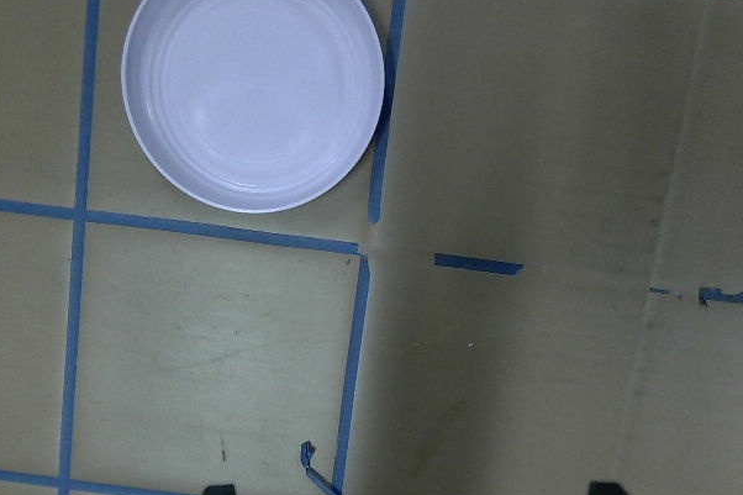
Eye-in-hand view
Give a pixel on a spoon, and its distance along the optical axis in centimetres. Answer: Can't see any spoon
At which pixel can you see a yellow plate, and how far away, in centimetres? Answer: Not visible
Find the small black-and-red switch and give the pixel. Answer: No small black-and-red switch in this image
Give a pixel on a white plate, and its distance along the optical axis in centimetres. Answer: column 253, row 94, 45.3cm
